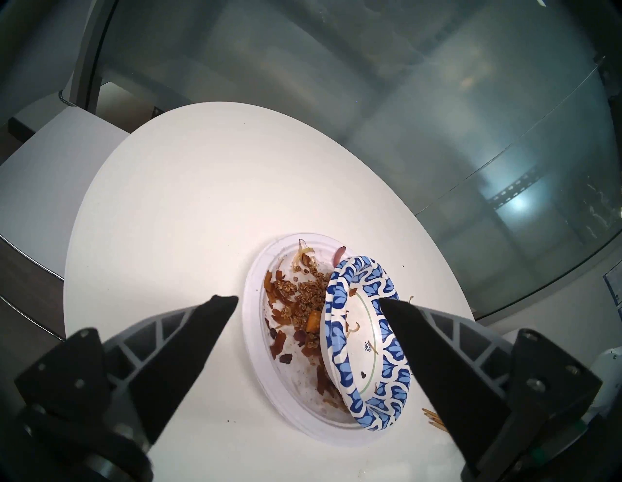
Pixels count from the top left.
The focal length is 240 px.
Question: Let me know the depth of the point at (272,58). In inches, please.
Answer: 26.2 in

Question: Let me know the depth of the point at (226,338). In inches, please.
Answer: 8.2 in

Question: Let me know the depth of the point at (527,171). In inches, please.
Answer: 32.2 in

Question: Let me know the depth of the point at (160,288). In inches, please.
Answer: 7.7 in

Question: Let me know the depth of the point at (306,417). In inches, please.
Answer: 7.5 in

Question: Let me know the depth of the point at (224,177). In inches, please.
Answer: 12.7 in

